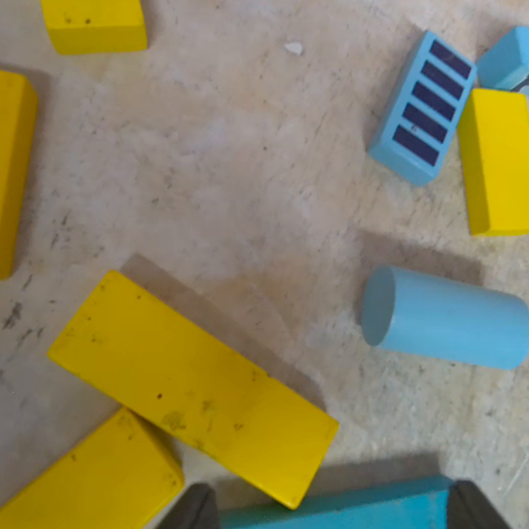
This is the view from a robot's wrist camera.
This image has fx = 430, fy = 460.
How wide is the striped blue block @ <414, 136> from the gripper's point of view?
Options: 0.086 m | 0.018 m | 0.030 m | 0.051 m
0.030 m
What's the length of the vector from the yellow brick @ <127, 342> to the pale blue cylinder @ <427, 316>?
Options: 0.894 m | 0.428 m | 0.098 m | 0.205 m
0.098 m
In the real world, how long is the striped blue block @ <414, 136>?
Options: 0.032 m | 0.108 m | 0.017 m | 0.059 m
0.059 m
